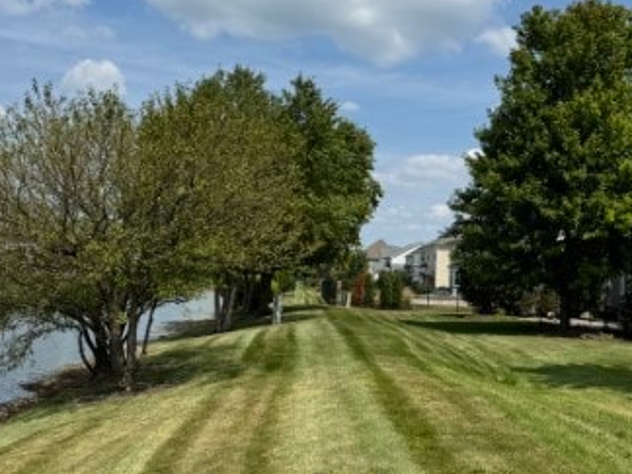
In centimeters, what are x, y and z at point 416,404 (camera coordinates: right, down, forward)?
(154, 258, 1344)

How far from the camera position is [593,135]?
31.3m

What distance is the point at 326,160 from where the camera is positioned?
137ft

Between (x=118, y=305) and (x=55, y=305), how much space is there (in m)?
1.44

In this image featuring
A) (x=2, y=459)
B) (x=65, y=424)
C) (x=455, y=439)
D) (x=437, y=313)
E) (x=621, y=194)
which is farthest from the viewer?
(x=437, y=313)

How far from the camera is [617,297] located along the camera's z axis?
3841cm

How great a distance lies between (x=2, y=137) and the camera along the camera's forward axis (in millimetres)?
19538

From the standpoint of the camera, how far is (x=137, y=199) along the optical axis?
19.6 meters

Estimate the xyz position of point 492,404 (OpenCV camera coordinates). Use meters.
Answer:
(2.67, 2.54, 13.20)

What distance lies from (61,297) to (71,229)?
1.62m

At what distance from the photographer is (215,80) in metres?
39.4

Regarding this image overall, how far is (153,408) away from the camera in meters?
17.0

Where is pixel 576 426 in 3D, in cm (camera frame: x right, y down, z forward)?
(353, 257, 1180)

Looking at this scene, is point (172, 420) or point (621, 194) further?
point (621, 194)

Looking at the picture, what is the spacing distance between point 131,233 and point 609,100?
1993 centimetres

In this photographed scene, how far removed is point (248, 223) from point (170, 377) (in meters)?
4.32

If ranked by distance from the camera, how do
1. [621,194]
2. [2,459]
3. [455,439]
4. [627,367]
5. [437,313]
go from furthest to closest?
[437,313] > [621,194] > [627,367] > [2,459] > [455,439]

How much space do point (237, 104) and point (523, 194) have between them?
39.1ft

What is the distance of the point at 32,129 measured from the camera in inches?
777

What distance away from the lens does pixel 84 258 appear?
18967 mm

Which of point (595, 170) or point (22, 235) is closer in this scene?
point (22, 235)

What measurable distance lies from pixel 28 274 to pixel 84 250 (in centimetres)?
149
